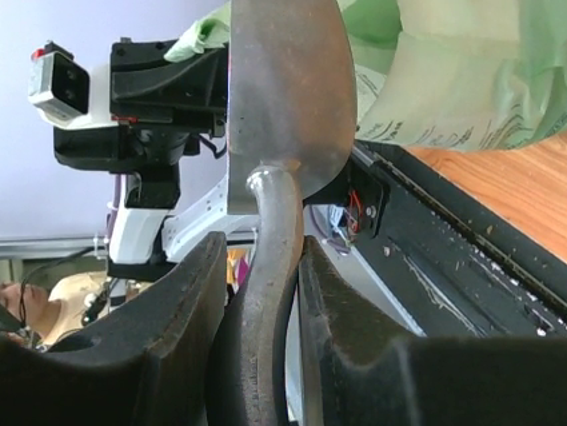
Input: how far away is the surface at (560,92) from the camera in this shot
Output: About 28.4cm from the camera.
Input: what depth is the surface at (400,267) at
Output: About 57.0cm.
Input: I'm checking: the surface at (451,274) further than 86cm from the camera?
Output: Nope
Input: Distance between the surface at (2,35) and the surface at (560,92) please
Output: roughly 78.8cm
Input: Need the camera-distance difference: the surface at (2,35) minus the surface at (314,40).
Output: 62.6cm.
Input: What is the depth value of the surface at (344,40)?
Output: Roughly 15.0cm.
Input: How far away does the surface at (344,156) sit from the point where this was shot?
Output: The camera is 15.7cm from the surface at (344,156).
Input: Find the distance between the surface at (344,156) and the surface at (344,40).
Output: ~3.4cm
